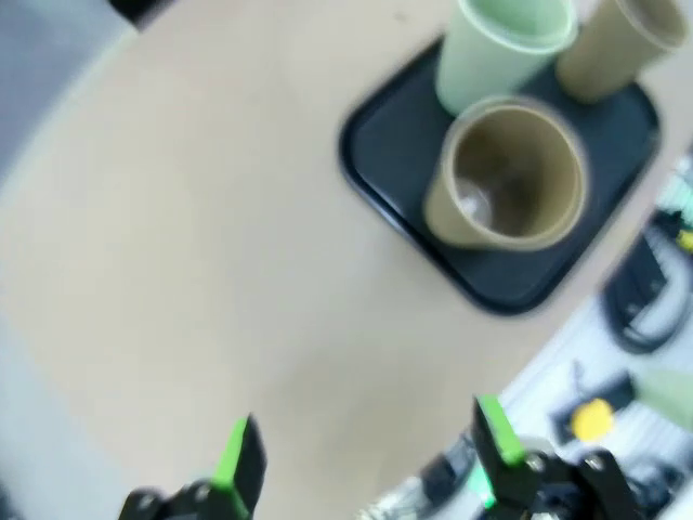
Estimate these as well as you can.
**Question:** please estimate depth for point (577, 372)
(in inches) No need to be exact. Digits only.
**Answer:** 19

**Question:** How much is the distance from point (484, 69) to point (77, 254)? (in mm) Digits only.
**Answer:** 451

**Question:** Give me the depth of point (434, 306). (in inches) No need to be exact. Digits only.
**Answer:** 14

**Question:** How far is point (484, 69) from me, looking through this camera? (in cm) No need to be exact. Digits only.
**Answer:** 25

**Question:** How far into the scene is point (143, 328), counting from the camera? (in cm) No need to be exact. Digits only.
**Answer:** 38

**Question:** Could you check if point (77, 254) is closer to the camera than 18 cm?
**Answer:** No.

